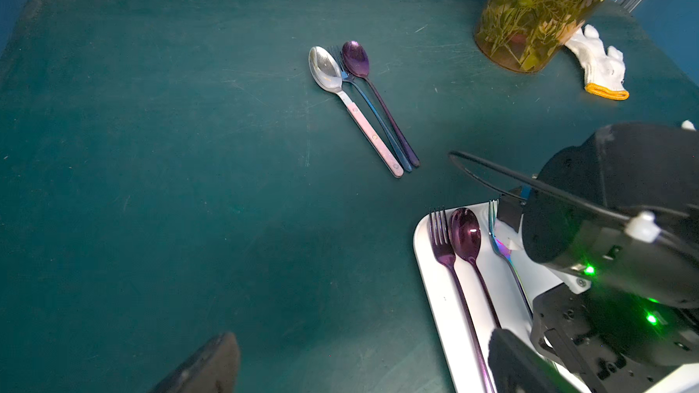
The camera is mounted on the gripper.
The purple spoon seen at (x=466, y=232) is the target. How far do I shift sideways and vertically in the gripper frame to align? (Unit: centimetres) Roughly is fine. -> 11 centimetres right, 8 centimetres down
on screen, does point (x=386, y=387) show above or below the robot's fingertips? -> below
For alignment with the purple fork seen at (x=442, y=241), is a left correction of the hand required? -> no
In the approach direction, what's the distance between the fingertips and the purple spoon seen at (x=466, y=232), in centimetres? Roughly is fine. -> 16 centimetres
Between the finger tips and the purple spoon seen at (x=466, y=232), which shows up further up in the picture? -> the purple spoon seen at (x=466, y=232)
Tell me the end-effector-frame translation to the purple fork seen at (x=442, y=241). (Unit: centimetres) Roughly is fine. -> 8 centimetres right, 9 centimetres down, 16 centimetres forward
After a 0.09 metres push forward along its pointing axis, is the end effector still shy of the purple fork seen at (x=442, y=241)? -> yes
